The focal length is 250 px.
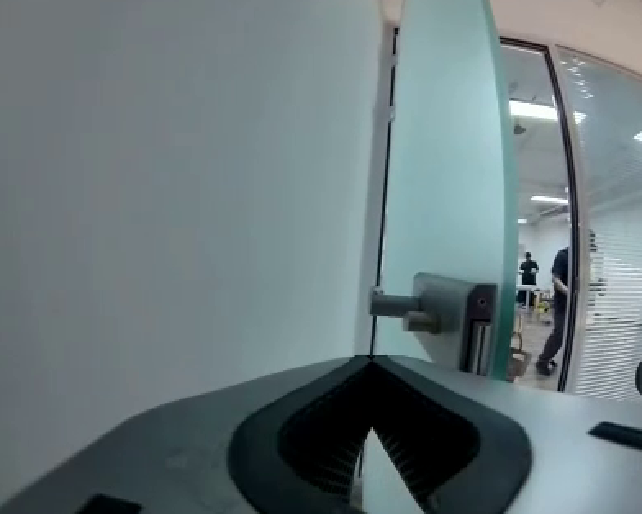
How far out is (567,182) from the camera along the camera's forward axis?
2.511ft

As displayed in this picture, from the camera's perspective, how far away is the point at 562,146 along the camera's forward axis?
77.1cm

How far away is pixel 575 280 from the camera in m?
0.73

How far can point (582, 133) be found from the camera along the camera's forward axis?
70.9 centimetres

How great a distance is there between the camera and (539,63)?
2.615ft

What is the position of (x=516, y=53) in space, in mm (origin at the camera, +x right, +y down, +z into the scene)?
(1049, -1144, 843)

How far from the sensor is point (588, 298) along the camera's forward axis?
0.71 metres

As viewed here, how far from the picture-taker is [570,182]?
0.75m

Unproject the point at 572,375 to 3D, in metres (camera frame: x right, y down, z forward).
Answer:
(1.081, 0.572, 0.713)

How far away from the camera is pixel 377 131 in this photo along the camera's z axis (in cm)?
97.1

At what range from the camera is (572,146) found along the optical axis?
2.386 feet
